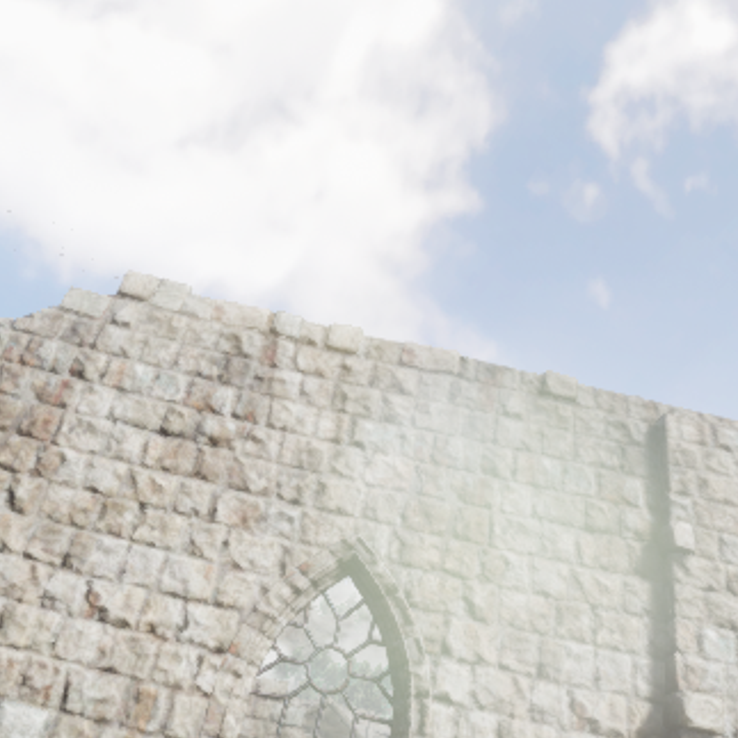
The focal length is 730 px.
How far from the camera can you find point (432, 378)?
9.19 m

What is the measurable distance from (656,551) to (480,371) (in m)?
2.95

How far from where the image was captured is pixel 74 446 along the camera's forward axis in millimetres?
8253

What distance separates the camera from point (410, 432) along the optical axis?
28.7 ft

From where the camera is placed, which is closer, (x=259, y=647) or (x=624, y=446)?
(x=259, y=647)

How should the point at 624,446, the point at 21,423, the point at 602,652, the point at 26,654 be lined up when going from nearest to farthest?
the point at 26,654
the point at 602,652
the point at 21,423
the point at 624,446

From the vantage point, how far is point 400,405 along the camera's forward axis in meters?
8.95

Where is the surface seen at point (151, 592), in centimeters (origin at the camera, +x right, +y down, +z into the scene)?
(-221, 231, 757)

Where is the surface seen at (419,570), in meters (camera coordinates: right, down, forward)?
(0.55, 2.19, 7.89)

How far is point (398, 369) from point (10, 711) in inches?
212

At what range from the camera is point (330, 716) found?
38.0 m

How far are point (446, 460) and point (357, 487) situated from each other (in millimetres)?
1110

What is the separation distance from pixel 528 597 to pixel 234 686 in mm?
3164

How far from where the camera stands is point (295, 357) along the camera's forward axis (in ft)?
30.2

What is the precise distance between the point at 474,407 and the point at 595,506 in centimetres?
182

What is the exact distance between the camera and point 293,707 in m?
15.9

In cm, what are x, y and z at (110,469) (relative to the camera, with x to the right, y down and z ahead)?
(-284, 113, 817)

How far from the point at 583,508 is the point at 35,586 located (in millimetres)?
5942

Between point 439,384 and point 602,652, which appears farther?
point 439,384

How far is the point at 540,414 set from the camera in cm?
906

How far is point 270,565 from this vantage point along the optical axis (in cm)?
783

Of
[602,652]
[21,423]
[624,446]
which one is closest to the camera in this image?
[602,652]

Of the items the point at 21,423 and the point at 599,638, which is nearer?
the point at 599,638
